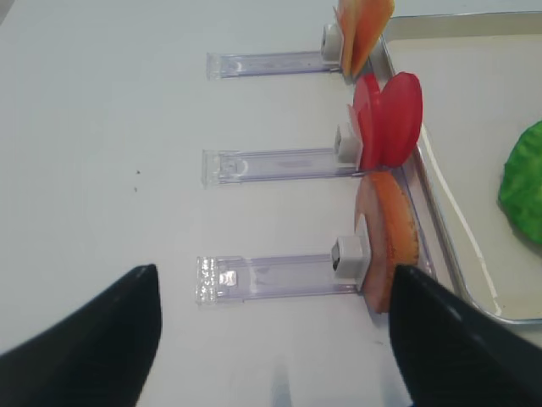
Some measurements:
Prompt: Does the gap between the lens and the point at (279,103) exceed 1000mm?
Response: No.

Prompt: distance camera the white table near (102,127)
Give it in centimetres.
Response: The camera is 44cm from the white table near (102,127).

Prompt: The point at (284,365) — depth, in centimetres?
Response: Estimated at 29cm.

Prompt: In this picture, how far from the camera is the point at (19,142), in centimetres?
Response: Approximately 44cm.

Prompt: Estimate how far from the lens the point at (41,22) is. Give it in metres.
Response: Looks like 0.56m.

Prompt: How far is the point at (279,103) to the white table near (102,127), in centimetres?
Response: Straight line: 19cm.

